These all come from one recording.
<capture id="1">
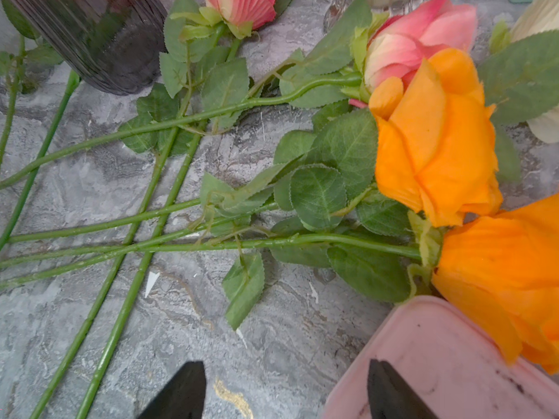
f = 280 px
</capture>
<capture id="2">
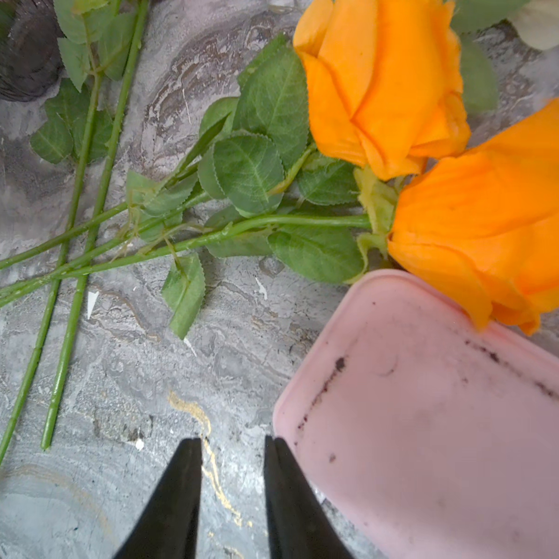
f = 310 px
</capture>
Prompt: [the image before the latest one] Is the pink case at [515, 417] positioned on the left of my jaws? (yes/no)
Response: no

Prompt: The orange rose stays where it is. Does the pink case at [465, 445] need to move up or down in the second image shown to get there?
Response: up

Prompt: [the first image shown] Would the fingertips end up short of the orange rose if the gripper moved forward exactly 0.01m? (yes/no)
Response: yes

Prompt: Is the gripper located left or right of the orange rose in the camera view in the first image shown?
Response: left

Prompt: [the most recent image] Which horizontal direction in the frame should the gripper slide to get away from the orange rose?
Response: left

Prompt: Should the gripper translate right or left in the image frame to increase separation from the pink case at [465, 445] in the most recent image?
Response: left

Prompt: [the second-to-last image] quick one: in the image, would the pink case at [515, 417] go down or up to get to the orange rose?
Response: up

